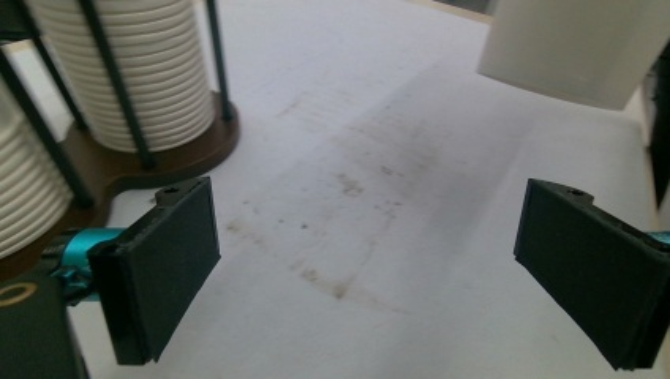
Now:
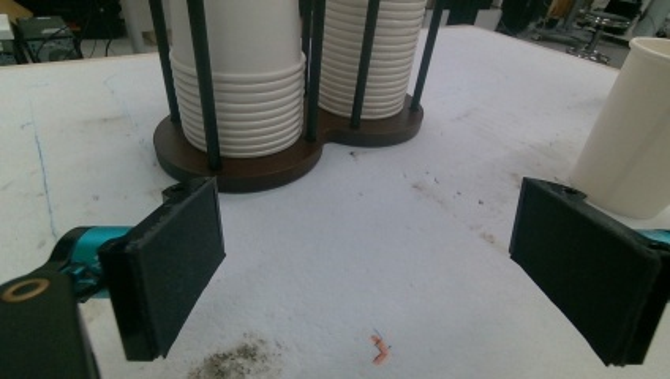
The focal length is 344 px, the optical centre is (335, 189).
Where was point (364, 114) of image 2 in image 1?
[156, 146]
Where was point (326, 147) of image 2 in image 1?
[118, 199]
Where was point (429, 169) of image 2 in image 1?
[248, 196]
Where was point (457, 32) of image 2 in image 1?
out of view
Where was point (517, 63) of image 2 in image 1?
[353, 19]
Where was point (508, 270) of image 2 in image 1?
[328, 313]
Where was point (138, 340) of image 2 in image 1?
on the gripper
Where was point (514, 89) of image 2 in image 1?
[347, 55]
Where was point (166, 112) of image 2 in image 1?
out of view
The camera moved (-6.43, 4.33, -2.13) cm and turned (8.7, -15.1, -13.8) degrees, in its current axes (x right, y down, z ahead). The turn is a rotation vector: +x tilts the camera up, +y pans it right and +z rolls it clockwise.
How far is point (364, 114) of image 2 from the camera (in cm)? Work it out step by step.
Same point in image 1: (156, 146)
Lens distortion: small
Corrected for the turn = (156, 146) rotated by (-8.7, 15.1, 13.8) degrees = (268, 173)
Parallax in x = 268 - 364 = -96 px
Pixels from centre = 268 - 335 = -67 px
Depth = (focal length × move right - pixels from centre × move ahead) / parallax = (344 × (-6.43) - (-67) × (-2.13)) / (-96) = (-2211.92 - 142.71) / (-96) = -2354.63 / (-96) = 24.5 cm
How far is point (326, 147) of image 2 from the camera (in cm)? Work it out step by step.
Same point in image 1: (118, 199)
Lens distortion: small
Corrected for the turn = (118, 199) rotated by (-8.7, 15.1, 13.8) degrees = (225, 211)
Parallax in x = 225 - 326 = -101 px
Pixels from centre = 225 - 335 = -110 px
Depth = (focal length × move right - pixels from centre × move ahead) / parallax = (344 × (-6.43) - (-110) × (-2.13)) / (-101) = (-2211.92 - 234.3) / (-101) = -2446.22 / (-101) = 24.2 cm
